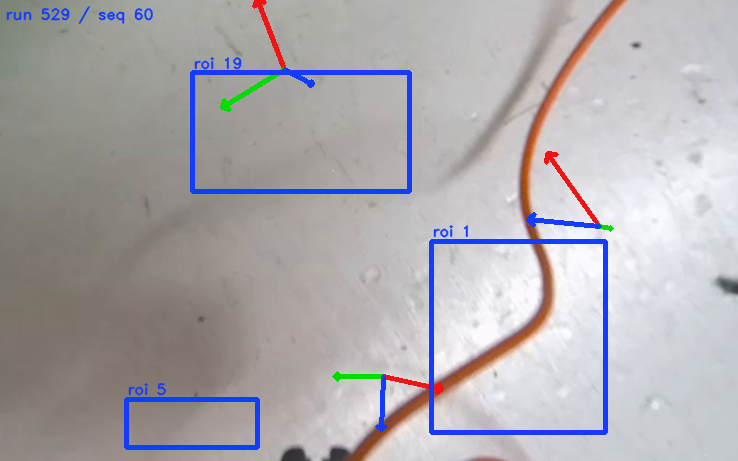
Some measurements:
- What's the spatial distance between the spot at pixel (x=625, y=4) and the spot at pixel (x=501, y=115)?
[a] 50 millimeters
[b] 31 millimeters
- b
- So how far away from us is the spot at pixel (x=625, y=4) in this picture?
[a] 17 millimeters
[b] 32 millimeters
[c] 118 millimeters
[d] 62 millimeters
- c
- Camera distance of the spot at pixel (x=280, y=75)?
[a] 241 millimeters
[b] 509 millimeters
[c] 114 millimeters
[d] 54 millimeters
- c
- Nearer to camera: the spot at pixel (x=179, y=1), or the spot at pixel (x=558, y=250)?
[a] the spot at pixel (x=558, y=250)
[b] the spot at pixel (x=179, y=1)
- b
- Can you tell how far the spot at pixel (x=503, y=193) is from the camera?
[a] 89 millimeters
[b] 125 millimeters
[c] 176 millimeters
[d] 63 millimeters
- b
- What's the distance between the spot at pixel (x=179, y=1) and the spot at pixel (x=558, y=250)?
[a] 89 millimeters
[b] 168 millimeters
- a
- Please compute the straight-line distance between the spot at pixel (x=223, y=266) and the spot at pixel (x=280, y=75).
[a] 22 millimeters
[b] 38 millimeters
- b
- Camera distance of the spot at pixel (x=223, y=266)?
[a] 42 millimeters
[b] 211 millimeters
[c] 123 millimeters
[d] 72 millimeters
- c
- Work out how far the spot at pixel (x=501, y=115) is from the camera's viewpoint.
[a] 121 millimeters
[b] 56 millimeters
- a
